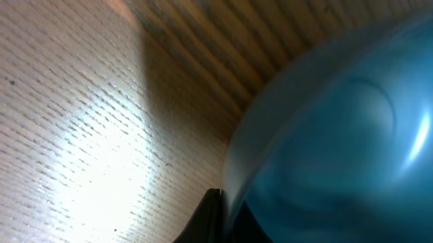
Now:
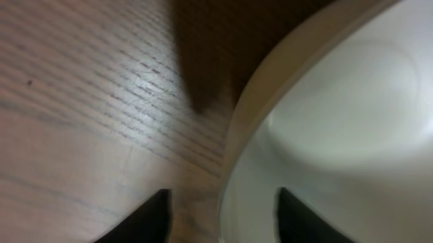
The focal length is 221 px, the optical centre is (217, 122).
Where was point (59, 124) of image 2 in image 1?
out of view
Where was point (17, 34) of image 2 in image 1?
out of view
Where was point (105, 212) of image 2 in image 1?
out of view
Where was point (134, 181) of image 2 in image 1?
out of view
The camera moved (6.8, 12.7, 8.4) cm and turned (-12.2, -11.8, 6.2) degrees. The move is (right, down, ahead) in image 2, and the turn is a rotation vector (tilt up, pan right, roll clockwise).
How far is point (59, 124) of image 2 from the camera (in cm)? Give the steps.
Same point in image 1: out of view, so can't triangulate
Depth ≈ 12.2 cm
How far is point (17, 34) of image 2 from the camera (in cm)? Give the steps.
Same point in image 1: out of view, so can't triangulate
Depth ≈ 9.7 cm
